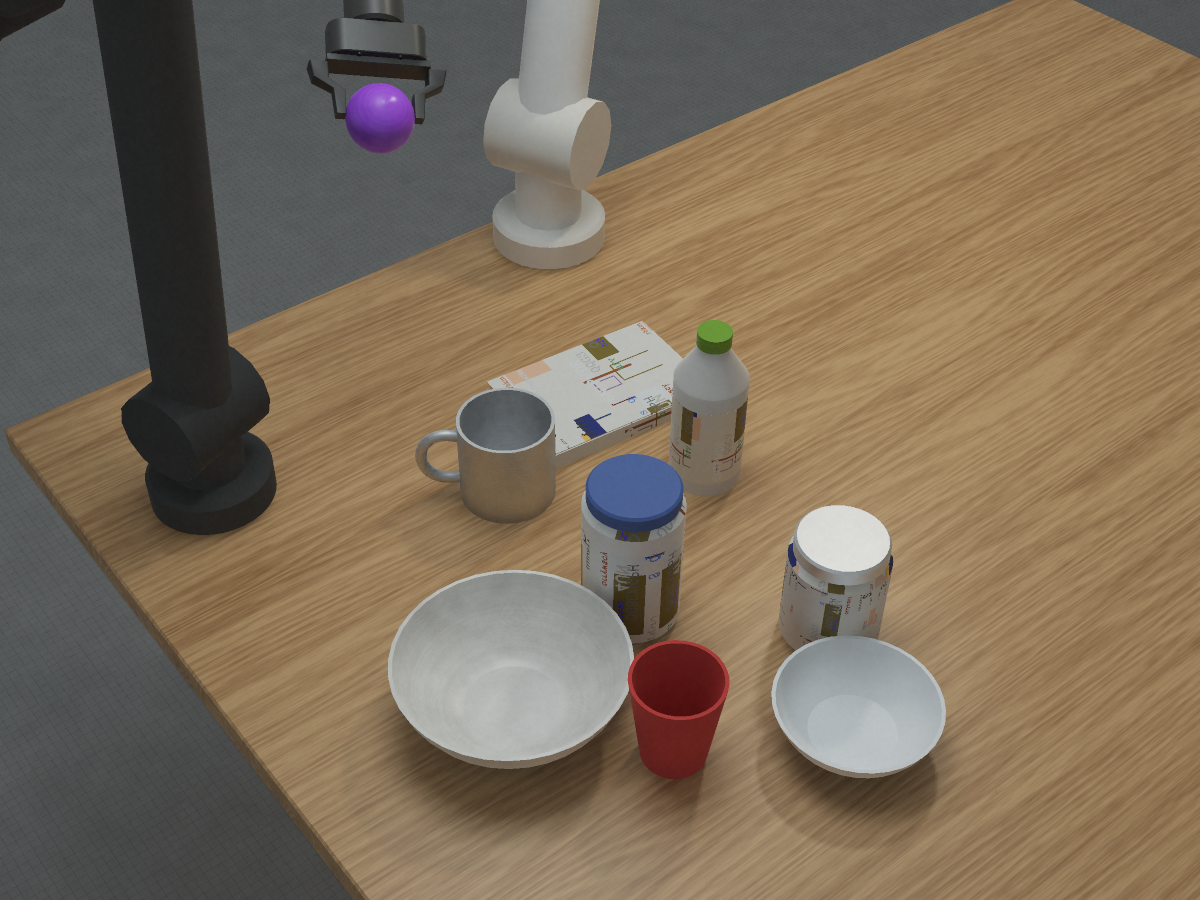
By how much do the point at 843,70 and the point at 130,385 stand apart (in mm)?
2154

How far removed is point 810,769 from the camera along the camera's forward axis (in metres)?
1.157

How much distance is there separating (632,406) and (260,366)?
1.198 ft

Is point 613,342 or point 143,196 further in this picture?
point 613,342

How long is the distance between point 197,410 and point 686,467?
16.38 inches

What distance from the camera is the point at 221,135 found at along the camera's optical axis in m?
3.039

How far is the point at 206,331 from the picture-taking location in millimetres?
1209

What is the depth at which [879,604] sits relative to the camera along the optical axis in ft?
3.932

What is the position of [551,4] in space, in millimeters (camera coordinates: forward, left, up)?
(1477, 46, 424)

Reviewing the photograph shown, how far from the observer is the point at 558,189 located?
157.9 centimetres

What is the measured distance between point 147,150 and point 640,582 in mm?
477

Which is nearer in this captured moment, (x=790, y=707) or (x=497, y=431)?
(x=790, y=707)

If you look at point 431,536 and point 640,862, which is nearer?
point 640,862

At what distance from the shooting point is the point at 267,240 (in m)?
2.779

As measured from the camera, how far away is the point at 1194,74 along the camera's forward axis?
1.939 meters

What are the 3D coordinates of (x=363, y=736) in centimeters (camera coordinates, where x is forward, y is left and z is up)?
(117.5, 17.9, -21.7)

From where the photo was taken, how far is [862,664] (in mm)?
1205
